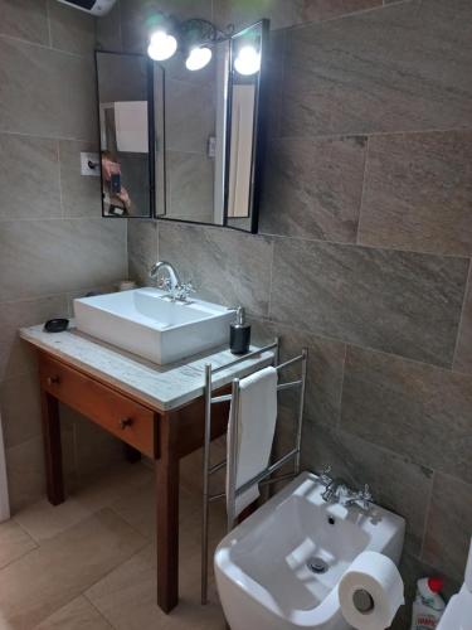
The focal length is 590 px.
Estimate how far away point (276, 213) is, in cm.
202.3
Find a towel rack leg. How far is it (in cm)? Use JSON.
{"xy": [207, 493], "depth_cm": 190.7}
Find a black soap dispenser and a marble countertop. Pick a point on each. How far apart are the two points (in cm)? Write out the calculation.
Black soap dispenser: pixel (239, 334), depth: about 202.6 cm
Marble countertop: pixel (141, 369), depth: about 192.3 cm
Offset across the image: about 34.2 cm
Depth offset = 202.6 - 192.3 = 10.3 cm
Straight-line distance = sqrt(offset across the image^2 + depth offset^2) = sqrt(34.2^2 + 10.3^2) = 35.7 cm
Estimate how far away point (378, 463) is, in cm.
192.2
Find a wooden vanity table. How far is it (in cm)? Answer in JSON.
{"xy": [131, 417], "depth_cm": 190.1}
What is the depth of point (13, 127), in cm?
214.2
